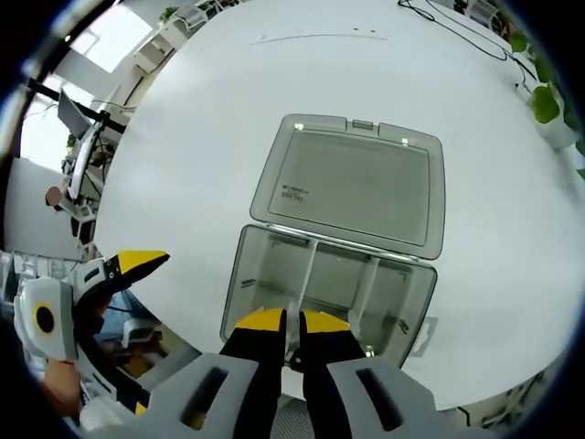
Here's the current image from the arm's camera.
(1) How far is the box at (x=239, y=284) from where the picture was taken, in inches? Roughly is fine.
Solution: Relative to the camera, the box at (x=239, y=284) sits at a depth of 6 in.
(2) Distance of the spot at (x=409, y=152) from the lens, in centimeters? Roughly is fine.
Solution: Seen from the camera, the spot at (x=409, y=152) lies at a depth of 15 cm.
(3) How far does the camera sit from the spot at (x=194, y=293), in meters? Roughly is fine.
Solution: The spot at (x=194, y=293) has a depth from the camera of 0.22 m.
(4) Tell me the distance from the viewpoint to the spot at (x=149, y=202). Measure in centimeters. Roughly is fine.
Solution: In this image, the depth of the spot at (x=149, y=202) is roughly 27 cm.
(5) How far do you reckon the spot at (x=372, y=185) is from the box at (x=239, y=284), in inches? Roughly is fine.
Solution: The distance from the spot at (x=372, y=185) to the box at (x=239, y=284) is 6 in.
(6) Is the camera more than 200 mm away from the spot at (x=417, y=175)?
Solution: no
